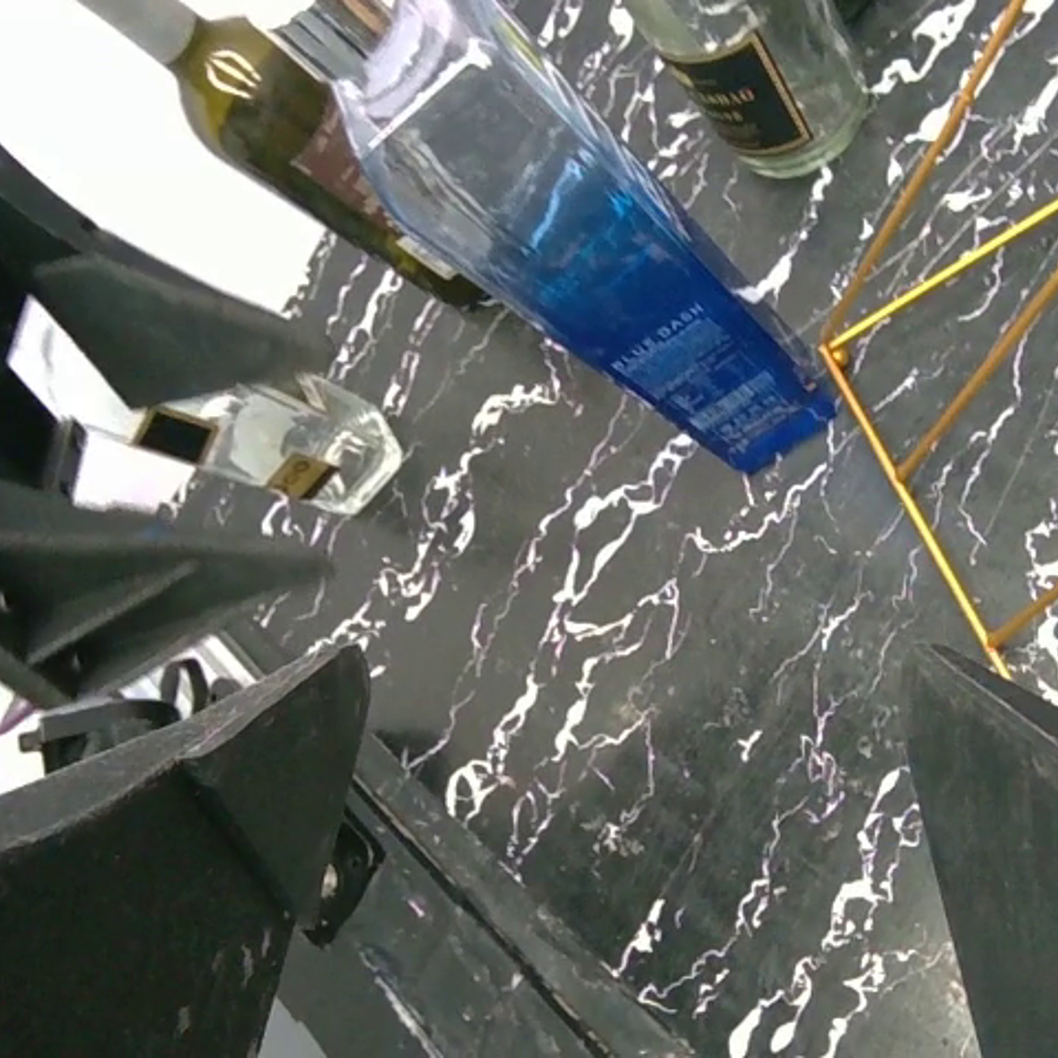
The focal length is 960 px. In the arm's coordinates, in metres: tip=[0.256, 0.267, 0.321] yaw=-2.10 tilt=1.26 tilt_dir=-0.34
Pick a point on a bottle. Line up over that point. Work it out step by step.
Bottle: pixel (254, 100)
Where the gripper would land: (988, 786)
Gap right in the picture ≈ -0.261 m
Gap up in the picture ≈ 0.322 m
Picture right, in the arm's axes = (cos(yaw), sin(yaw)) = (cos(-2.10), sin(-2.10)) = (-0.505, -0.863)
Picture up, in the arm's axes = (-sin(yaw), cos(yaw)) = (0.863, -0.505)
Move = gap right · picture right + gap up · picture up = -0.261 · (-0.505, -0.863) + 0.322 · (0.863, -0.505) = (0.410, 0.063) m
Target = tip + move = (0.256, 0.267) + (0.410, 0.063) = (0.666, 0.330) m
Length of the move = √(0.410² + 0.063²) = 0.415 m
Lined up to begin with (within 0.02 m)? 0.415 ≥ 0.02, so no
